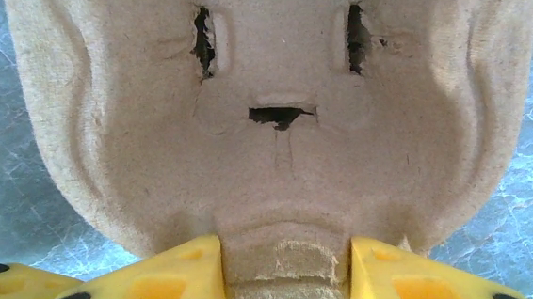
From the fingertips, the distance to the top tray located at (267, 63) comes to 58 mm.
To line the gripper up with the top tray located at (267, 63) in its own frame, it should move 7 mm left and 36 mm up.
